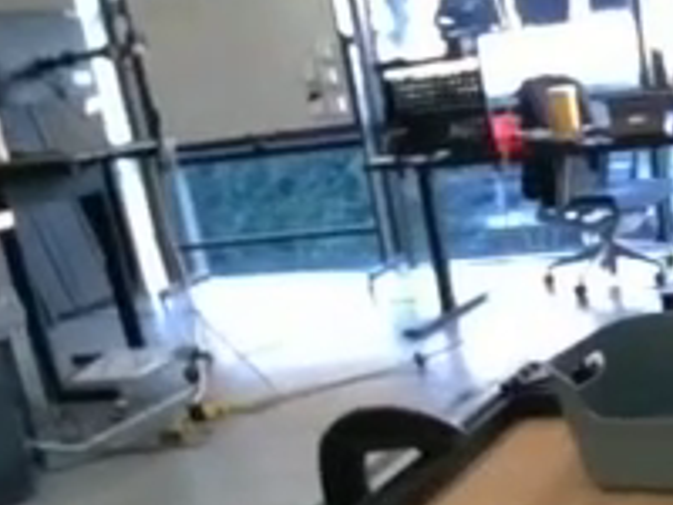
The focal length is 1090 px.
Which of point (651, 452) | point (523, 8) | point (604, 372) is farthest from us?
point (523, 8)

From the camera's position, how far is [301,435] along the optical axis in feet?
12.393

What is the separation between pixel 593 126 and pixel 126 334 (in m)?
2.107

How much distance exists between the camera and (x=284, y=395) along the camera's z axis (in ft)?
13.969

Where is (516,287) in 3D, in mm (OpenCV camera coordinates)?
(835, 158, 5136)

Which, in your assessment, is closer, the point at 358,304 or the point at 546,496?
the point at 546,496

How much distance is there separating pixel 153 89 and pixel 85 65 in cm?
84.8

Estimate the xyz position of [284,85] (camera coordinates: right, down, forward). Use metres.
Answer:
(-0.194, -0.712, 5.099)

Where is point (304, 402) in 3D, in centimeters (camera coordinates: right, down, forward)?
(-10.9, 55.5, 417.0)

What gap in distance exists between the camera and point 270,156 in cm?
530.0

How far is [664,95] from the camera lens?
4.400 m

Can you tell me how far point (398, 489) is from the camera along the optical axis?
26.57 inches

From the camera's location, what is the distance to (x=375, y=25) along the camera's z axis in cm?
505.3

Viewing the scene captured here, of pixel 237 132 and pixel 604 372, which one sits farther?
pixel 237 132

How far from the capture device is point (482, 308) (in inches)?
196.49

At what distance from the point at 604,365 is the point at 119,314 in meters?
4.334

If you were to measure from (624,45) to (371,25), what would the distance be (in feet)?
3.726

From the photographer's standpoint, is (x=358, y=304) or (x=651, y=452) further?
(x=358, y=304)

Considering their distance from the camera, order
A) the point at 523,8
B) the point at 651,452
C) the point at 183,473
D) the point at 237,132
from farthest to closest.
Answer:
1. the point at 237,132
2. the point at 523,8
3. the point at 183,473
4. the point at 651,452

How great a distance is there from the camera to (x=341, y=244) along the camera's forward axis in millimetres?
5287

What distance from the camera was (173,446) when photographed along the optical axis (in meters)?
3.974

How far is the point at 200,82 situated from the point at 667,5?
208.0 centimetres

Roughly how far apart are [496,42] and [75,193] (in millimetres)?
1795
